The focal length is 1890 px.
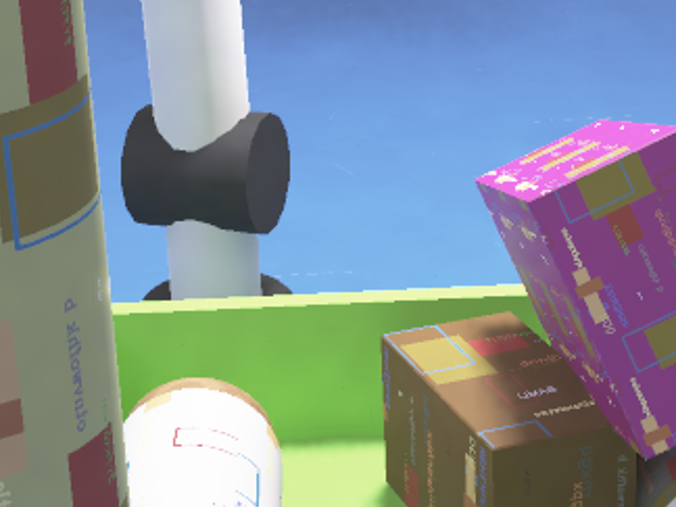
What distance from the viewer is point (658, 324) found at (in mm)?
704

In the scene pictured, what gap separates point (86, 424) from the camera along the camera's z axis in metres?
0.344

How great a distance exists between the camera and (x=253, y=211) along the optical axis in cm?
98.4

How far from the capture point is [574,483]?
776mm

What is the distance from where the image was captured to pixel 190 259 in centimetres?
100.6

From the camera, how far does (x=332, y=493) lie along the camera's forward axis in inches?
34.97

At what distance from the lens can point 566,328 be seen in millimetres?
769

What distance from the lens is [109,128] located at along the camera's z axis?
1451 mm
